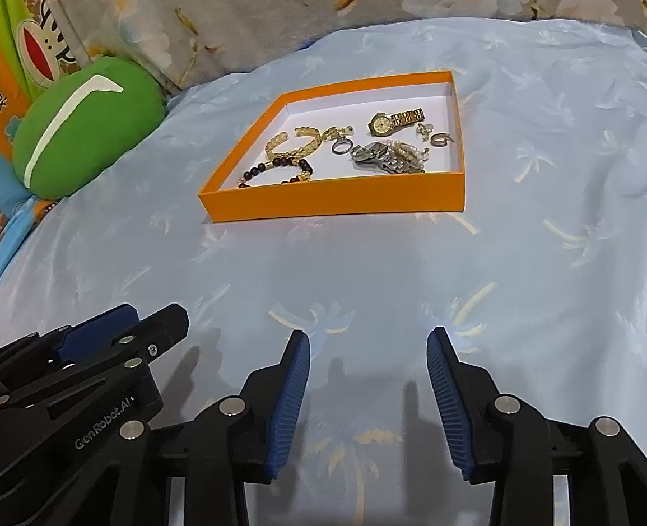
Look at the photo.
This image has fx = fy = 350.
So how far is the surface at (218, 28) from the surface at (644, 91)?
Answer: Around 66.1 cm, point to point.
The surface at (424, 247) is how far from the camera?
Answer: Somewhere near 20.4 cm.
Checking: how far is the surface at (494, 32) from my camera right now?
Answer: That's 35.9 cm.
Looking at this photo, would you say the surface at (206, 352) is nearer to the camera than the surface at (218, 28)? Answer yes or no.
Answer: yes
Tell me how far into the scene the surface at (176, 327) sits, measured from the camera.
Answer: The surface at (176, 327) sits about 16.0 cm away.
Is the surface at (529, 8) less than 87 cm out from the lens? Answer yes or no.
Answer: yes
